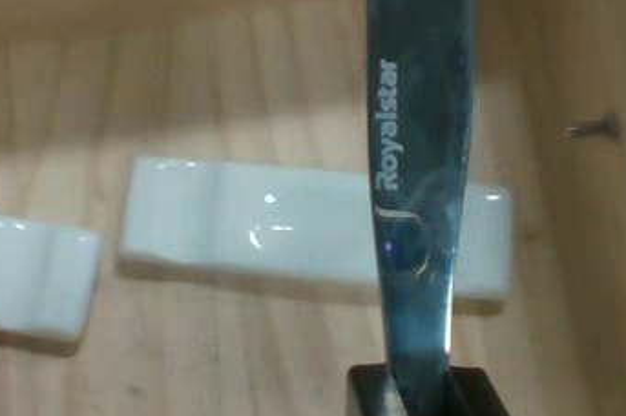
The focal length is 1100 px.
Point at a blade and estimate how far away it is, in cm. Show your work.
Pixel: (409, 121)
Edges: (369, 95), (471, 95)
Size in the image = 471 - 369 = 102 px
Actual size: about 1.6 cm
Distance from the camera = focal length * actual size / size in the image = 1100 * 1.6 / 102 = 17.3 cm
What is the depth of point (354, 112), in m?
0.325
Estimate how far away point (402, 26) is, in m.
0.170
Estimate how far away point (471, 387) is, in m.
0.167
